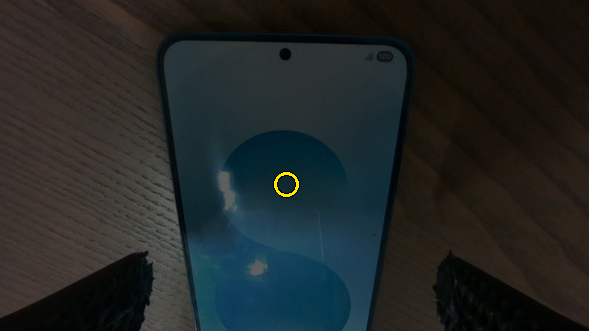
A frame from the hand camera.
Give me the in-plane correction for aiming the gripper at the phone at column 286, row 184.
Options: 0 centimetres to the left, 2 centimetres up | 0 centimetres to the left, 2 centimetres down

0 centimetres to the left, 2 centimetres up

